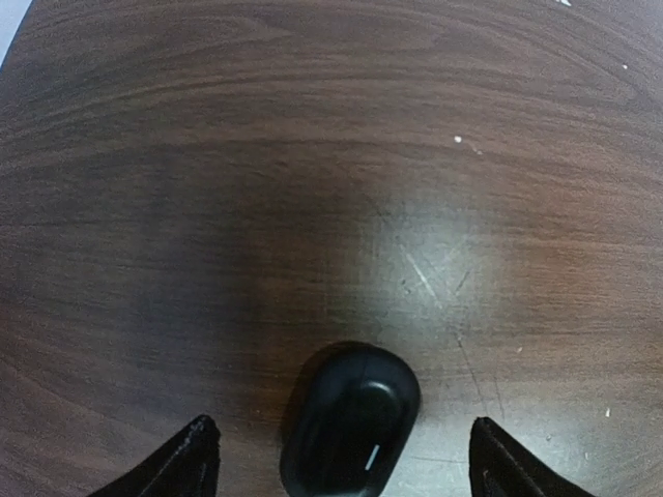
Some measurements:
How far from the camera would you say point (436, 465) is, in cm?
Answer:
12.4 centimetres
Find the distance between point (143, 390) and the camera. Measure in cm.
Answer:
12.2 centimetres
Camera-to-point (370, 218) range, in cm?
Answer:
13.1 centimetres
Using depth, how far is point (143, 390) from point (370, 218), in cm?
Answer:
11.7 centimetres
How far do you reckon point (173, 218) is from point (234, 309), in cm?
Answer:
4.4 centimetres
